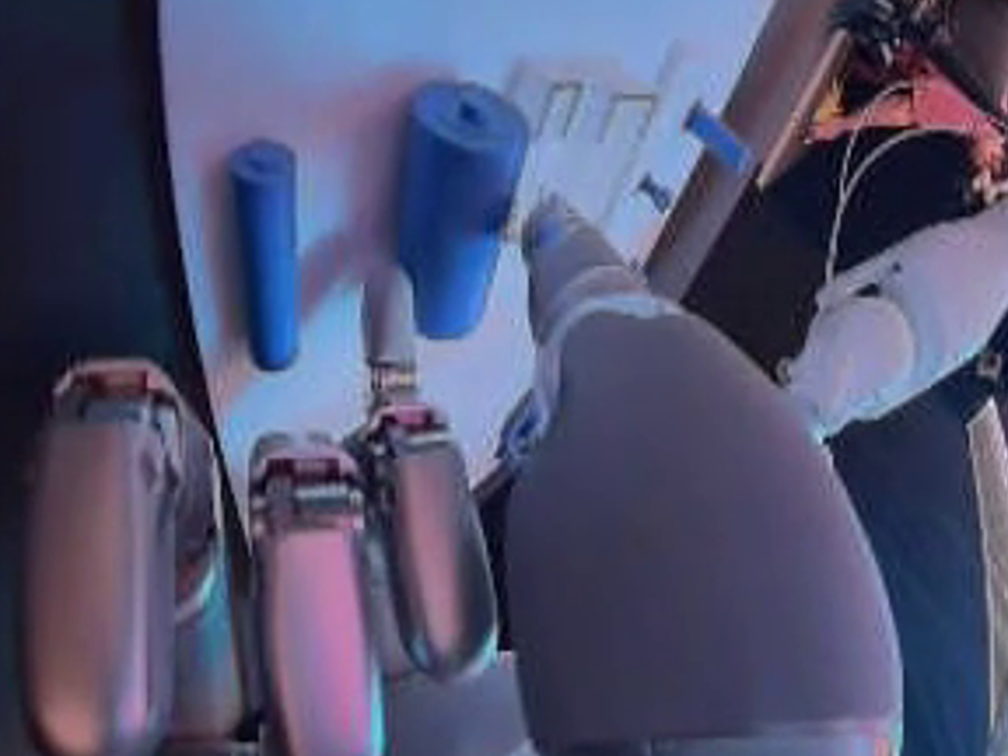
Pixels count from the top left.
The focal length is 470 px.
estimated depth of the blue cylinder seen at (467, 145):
4.3 in.
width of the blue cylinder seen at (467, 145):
1.2 in.
